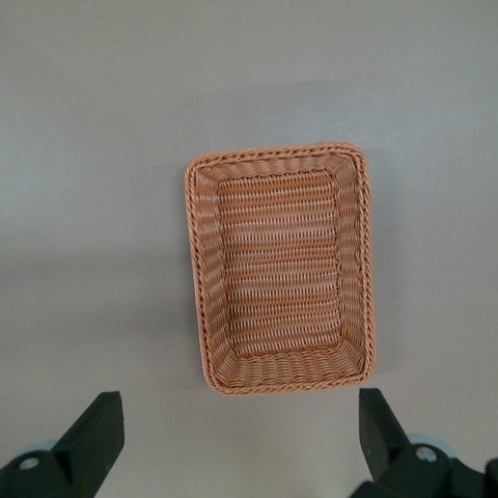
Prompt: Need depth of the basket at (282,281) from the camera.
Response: Looking through the camera, the basket at (282,281) is about 61 centimeters away.

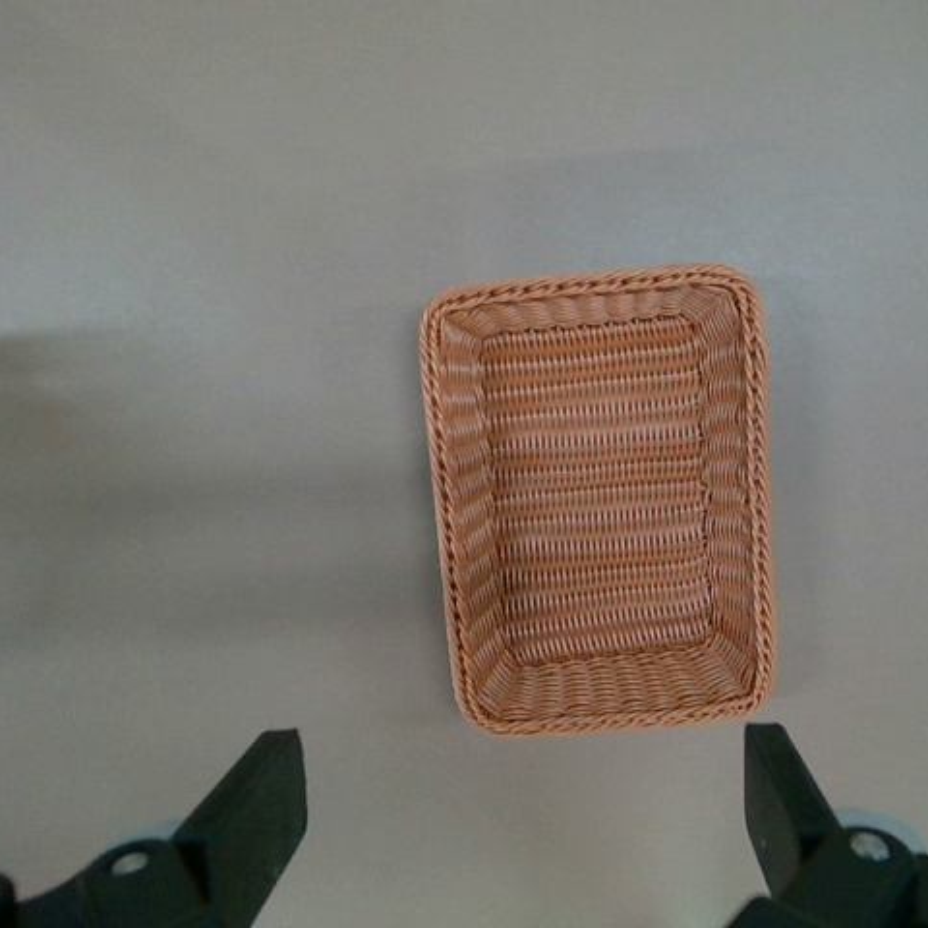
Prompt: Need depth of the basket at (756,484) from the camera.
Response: Looking through the camera, the basket at (756,484) is about 53 centimeters away.

